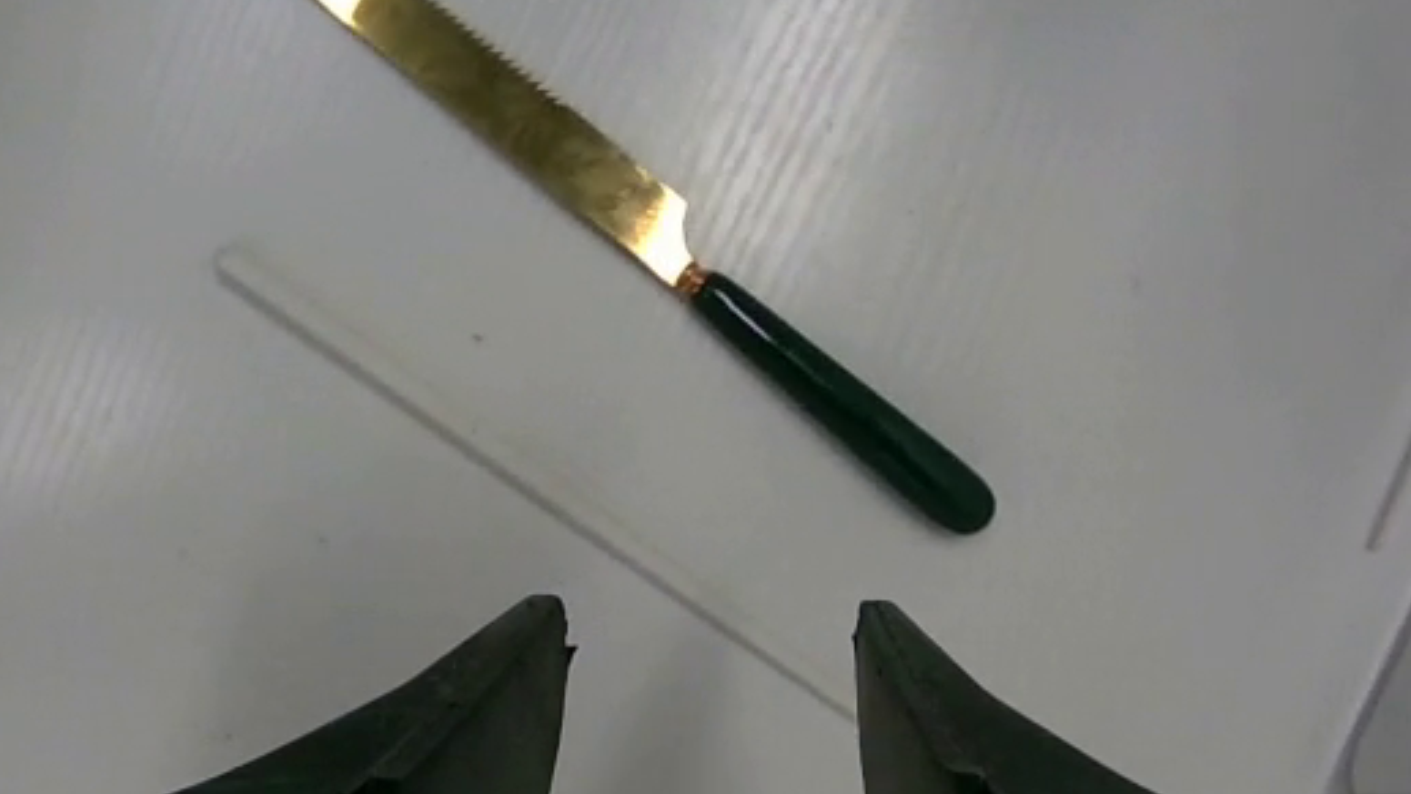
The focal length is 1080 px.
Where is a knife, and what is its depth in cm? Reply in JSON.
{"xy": [416, 36], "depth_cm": 21.7}
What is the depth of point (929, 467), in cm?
23.4
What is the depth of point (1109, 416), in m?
0.245
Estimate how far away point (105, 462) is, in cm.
22.1
